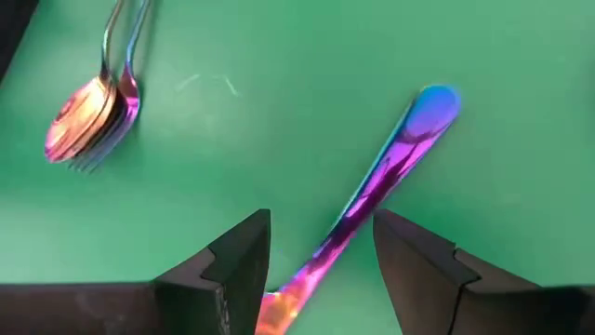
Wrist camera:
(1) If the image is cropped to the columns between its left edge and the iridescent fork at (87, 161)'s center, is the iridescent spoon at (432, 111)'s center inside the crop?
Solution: no
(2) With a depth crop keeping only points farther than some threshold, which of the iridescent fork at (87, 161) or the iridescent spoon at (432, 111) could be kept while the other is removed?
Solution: the iridescent fork
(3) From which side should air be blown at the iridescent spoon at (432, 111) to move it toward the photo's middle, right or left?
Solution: right
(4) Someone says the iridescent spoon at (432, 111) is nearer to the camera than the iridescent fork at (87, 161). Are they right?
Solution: yes
